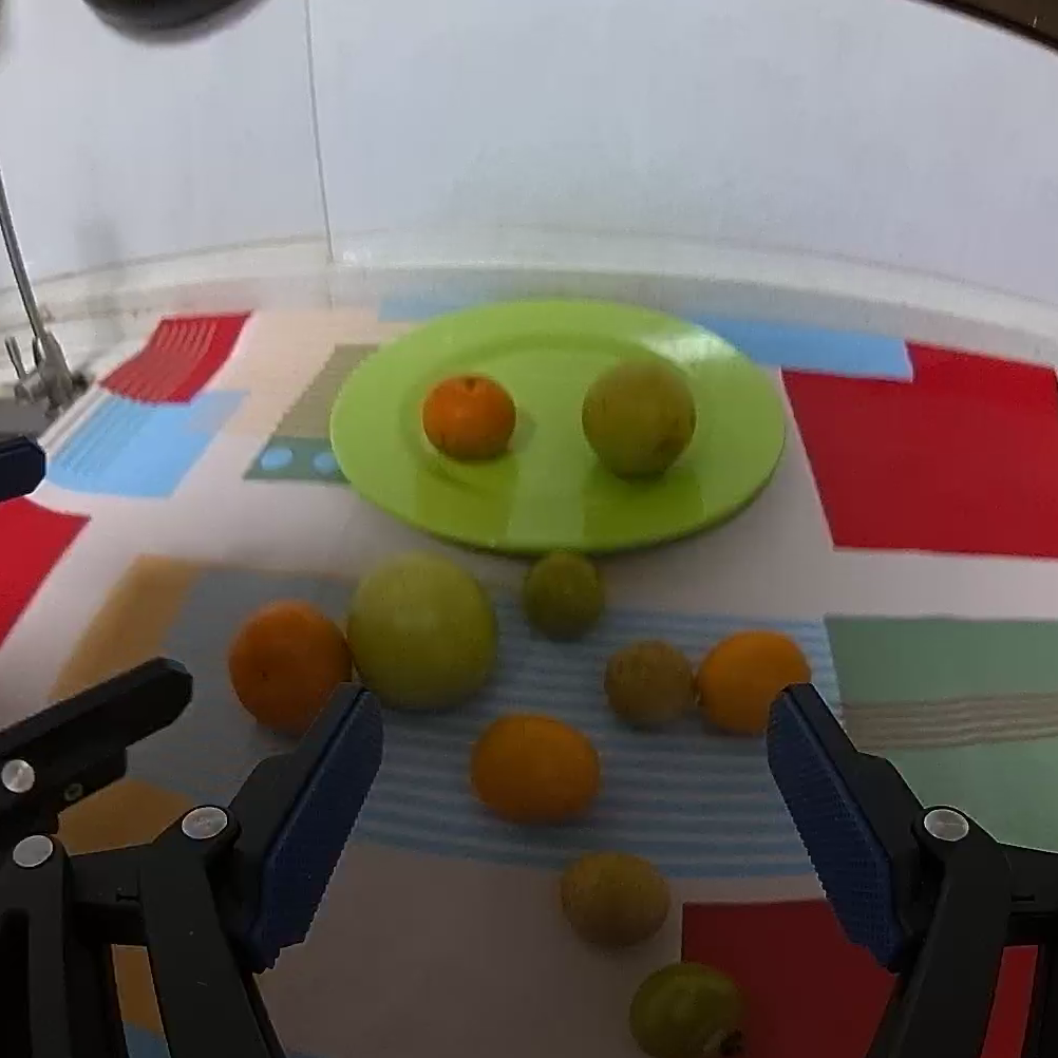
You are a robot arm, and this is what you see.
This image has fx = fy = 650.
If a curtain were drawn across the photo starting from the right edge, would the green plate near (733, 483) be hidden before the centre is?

yes

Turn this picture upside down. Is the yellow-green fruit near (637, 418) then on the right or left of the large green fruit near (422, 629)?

left

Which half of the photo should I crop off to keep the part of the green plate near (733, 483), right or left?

left

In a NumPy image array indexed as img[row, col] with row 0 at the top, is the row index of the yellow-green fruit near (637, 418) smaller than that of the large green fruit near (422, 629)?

yes

